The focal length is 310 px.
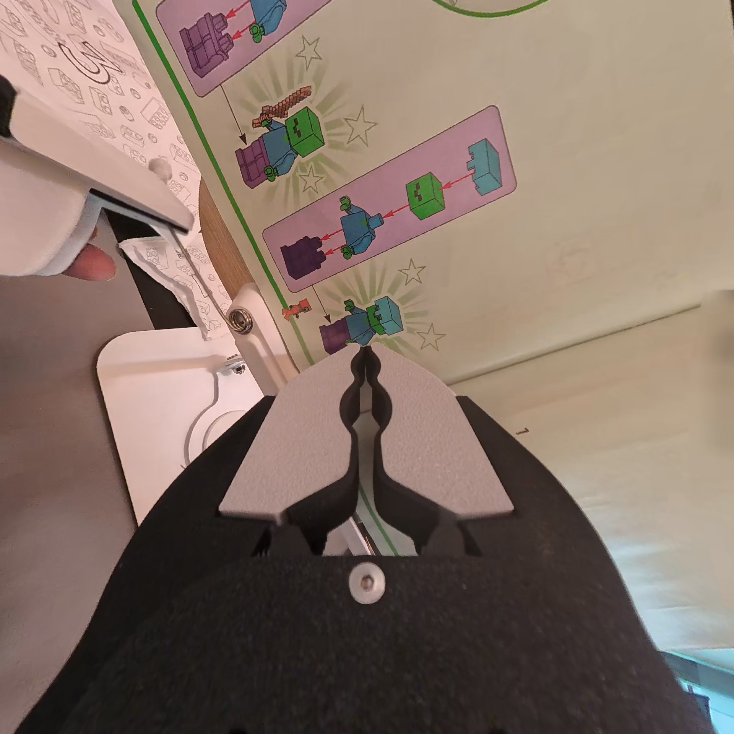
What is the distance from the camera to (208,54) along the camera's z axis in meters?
0.12

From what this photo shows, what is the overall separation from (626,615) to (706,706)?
13.099 ft

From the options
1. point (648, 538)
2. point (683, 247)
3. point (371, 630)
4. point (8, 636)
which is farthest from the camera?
point (8, 636)

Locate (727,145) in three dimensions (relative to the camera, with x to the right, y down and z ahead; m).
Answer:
(0.106, -0.065, 0.090)

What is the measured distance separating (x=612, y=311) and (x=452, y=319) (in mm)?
56

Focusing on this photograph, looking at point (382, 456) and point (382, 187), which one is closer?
point (382, 456)

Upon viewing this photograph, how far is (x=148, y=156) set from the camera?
0.826ft

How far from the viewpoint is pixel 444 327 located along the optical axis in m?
0.13

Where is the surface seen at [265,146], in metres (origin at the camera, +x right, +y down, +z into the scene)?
(-0.039, -0.085, 0.119)

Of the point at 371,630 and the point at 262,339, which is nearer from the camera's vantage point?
the point at 371,630

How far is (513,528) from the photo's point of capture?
2.40 inches

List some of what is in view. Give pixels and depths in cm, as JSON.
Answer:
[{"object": "instruction booklet", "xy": [496, 246], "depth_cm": 11.2}]

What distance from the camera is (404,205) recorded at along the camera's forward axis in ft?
0.38

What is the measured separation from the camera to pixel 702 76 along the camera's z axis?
0.09m

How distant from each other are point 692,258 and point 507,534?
113mm

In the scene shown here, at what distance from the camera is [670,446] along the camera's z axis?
12.7cm

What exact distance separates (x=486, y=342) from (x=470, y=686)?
0.345 feet

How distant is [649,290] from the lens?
0.350 ft
